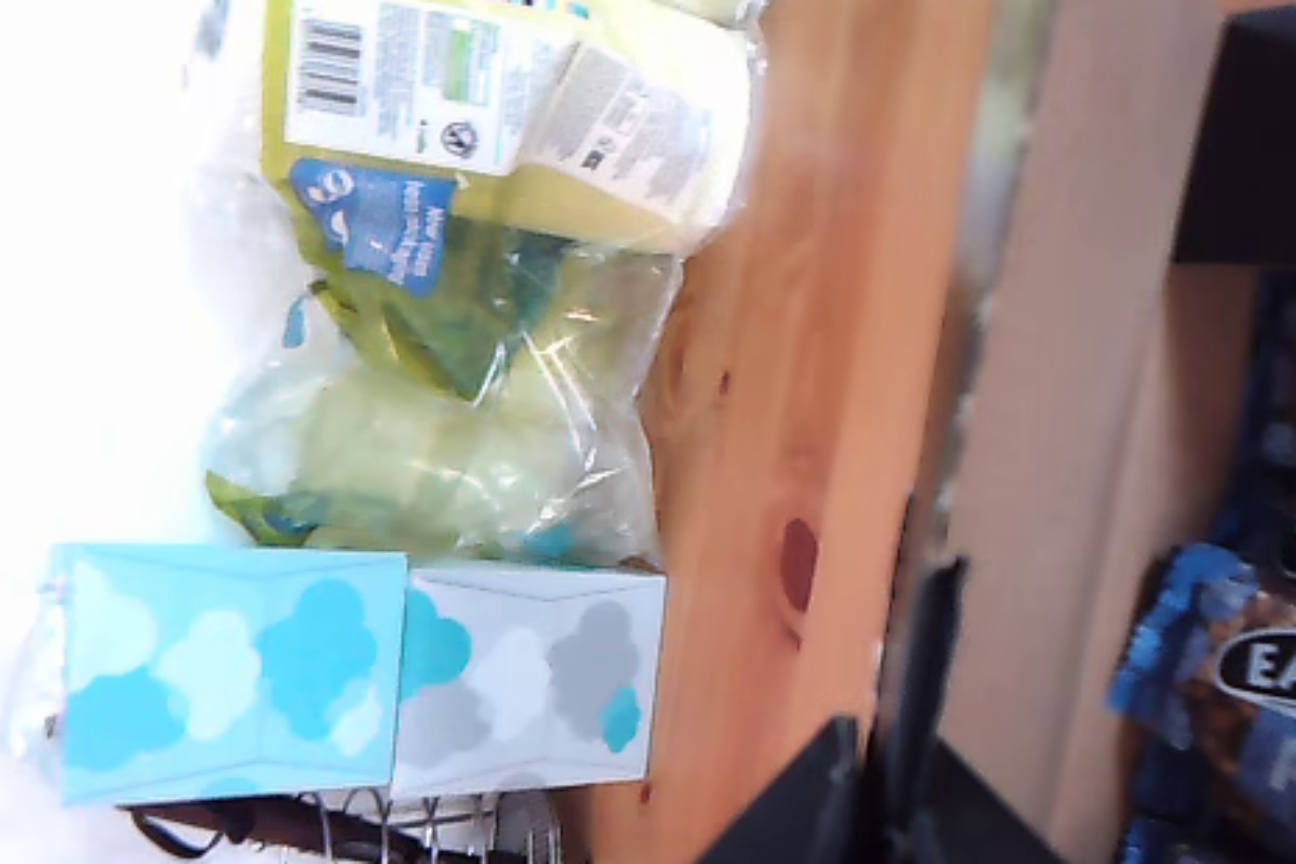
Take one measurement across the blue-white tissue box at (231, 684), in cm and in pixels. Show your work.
True size: about 9.7 cm
Opposite edges: (231, 550), (231, 795)
Size in the image = 795 - 550 = 245 px
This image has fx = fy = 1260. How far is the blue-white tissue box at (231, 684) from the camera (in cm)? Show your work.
Distance = focal length * true size / size in the image = 1260 * 9.7 / 245 = 49.9 cm
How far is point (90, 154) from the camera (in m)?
0.55
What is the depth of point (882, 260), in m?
0.48
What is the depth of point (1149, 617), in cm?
25.7
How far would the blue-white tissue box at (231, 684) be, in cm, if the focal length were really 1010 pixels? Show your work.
Distance = focal length * true size / size in the image = 1010 * 9.7 / 245 = 40.0 cm
